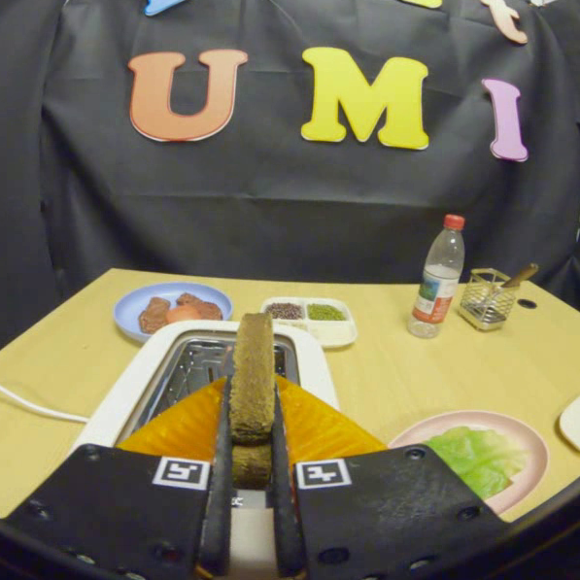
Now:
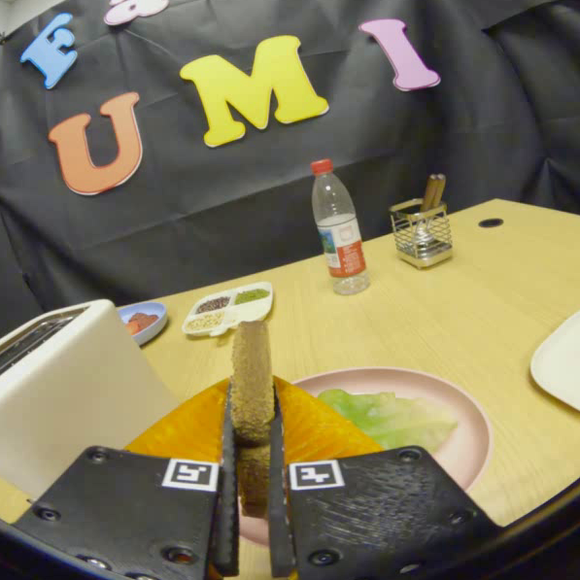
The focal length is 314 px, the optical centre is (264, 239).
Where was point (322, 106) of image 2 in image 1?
[422, 141]
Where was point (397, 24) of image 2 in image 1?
[514, 92]
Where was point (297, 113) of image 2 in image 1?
[399, 139]
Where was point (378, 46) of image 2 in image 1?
[490, 105]
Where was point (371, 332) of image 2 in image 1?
[448, 380]
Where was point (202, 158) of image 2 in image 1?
[290, 147]
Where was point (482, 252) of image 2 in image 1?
[522, 328]
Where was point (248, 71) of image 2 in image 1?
[370, 80]
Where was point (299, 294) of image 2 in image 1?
[374, 324]
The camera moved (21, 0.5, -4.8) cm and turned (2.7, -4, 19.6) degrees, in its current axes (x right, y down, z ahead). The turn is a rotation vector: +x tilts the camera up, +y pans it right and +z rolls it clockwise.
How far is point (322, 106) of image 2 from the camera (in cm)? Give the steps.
Match in image 1: (422, 141)
Lens distortion: too large to triangulate
Depth by eye: about 79.6 cm
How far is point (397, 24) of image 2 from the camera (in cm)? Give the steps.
Match in image 1: (514, 92)
Lens distortion: too large to triangulate
Depth by eye: about 69.8 cm
